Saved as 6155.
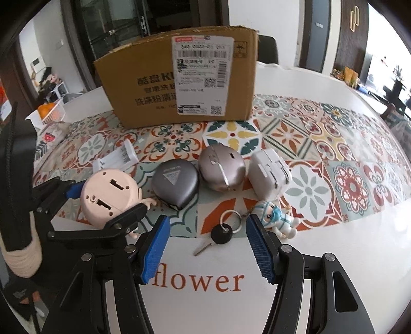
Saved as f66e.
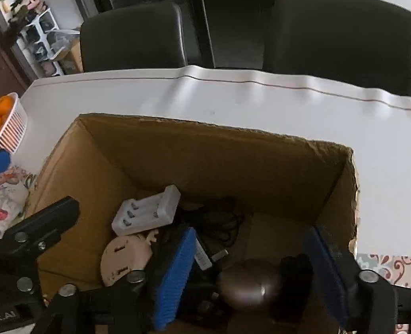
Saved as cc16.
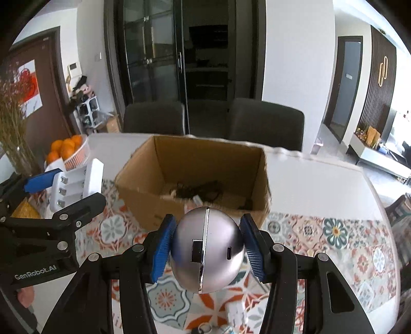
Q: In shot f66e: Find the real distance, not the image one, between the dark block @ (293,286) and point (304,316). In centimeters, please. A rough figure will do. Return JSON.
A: {"estimate_cm": 3}
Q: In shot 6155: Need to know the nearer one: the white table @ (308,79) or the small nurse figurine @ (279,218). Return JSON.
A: {"estimate": "small nurse figurine"}
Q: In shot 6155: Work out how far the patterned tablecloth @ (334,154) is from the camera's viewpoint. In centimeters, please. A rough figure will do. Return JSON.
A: {"estimate_cm": 20}
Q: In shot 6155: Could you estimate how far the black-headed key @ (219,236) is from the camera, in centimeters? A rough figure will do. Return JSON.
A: {"estimate_cm": 15}
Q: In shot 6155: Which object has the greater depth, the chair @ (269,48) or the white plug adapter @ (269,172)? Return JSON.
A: {"estimate": "chair"}
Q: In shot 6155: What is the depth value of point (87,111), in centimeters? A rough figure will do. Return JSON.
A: {"estimate_cm": 37}
